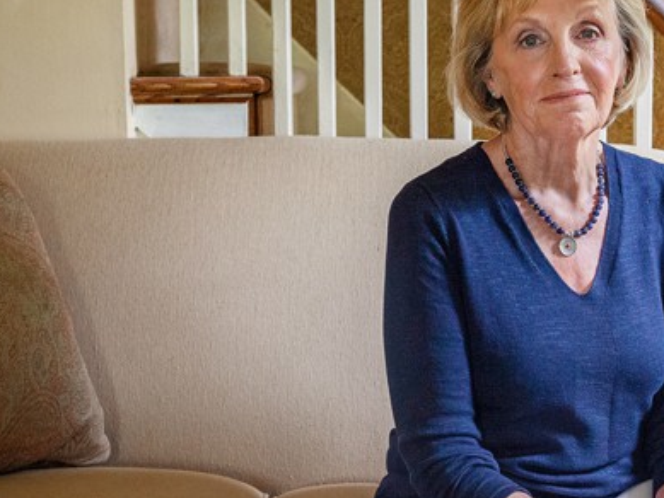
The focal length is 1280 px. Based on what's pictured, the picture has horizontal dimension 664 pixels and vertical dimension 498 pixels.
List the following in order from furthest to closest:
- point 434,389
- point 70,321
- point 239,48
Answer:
point 239,48, point 70,321, point 434,389

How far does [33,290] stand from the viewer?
6.10 ft

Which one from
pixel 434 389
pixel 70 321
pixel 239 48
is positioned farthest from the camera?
pixel 239 48

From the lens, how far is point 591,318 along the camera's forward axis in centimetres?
149

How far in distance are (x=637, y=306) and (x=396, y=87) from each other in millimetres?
1943

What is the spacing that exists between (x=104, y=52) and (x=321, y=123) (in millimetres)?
438

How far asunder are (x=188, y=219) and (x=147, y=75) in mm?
641

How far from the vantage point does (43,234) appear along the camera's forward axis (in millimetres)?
2084

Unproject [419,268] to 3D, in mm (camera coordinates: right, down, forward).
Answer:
(102, 23, 1499)

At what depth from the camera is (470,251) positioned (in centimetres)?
150

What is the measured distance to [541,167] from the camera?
1.59 m

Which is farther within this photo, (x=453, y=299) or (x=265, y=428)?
(x=265, y=428)

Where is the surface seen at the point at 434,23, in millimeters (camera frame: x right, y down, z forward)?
(271, -597, 3379)

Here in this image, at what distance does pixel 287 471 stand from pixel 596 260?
26.1 inches

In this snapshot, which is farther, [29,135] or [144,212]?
[29,135]

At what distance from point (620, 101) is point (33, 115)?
1.28 m

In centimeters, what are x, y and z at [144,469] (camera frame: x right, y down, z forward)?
(-27, 32, 190)

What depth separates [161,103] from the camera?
2.62m

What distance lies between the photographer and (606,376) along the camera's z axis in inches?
58.7

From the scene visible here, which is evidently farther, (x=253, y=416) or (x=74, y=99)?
(x=74, y=99)

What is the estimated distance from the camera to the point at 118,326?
204 centimetres

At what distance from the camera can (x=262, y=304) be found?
203 centimetres

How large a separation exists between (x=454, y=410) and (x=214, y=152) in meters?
0.85
